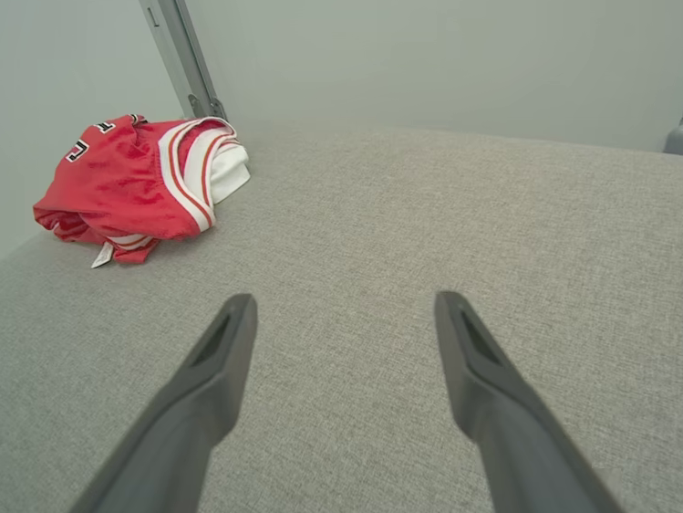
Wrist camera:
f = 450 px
So how far is the spot at pixel x=560, y=134 from the spot at pixel x=466, y=40, in centimeters? Roughly is fine.
Looks like 23 cm.
Tell me if the spot at pixel x=106, y=346 is farther away than the spot at pixel x=157, y=161.
no
As seen in the photo, which lies farther from the camera: the spot at pixel x=466, y=40 or the spot at pixel x=367, y=362?
The spot at pixel x=466, y=40 is further away.
Depth to the spot at pixel x=108, y=326, please. (Unit: centimeters) Roughly is fine.
The depth is 33 cm.
From where this photo was taken, how far away is the spot at pixel x=481, y=352, in centimeters? Roughly is fine.
9 cm from the camera.
Tell me how far it is between the spot at pixel x=108, y=326 and the spot at pixel x=157, y=161. (Unit: centimeters) Roughly is fine.
I get 15 cm.
